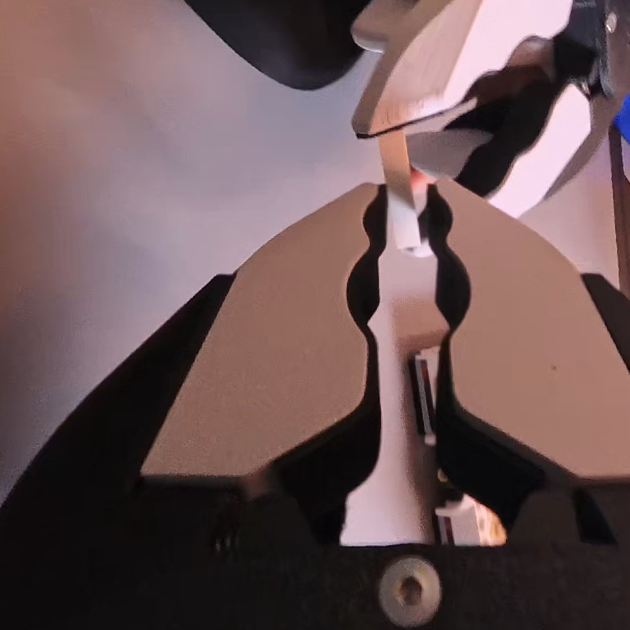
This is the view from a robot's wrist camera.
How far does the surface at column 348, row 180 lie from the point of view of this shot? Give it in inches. About 8.8 in from the camera.
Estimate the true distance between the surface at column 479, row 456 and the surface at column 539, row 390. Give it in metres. Close to 0.012 m.
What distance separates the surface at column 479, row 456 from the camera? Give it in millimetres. About 72 mm.
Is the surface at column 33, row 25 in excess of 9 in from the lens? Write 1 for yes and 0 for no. 0
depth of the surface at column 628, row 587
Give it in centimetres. About 5.1 cm.
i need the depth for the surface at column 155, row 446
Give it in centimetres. 7.6 cm from the camera.
